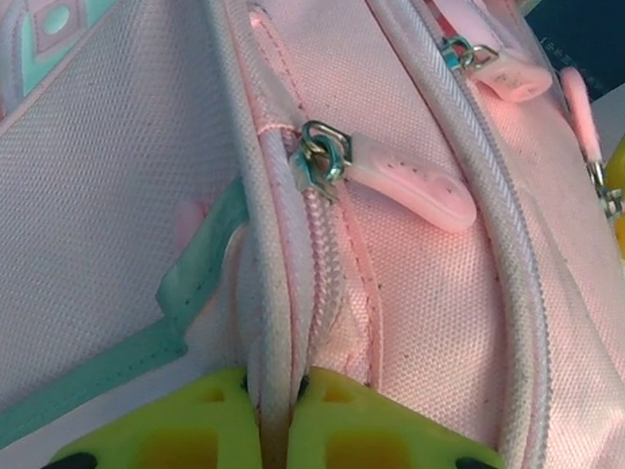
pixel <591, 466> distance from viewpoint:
11.6 centimeters.
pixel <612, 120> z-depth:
26.8 centimeters.
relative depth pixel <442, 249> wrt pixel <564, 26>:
-18.0 centimeters.
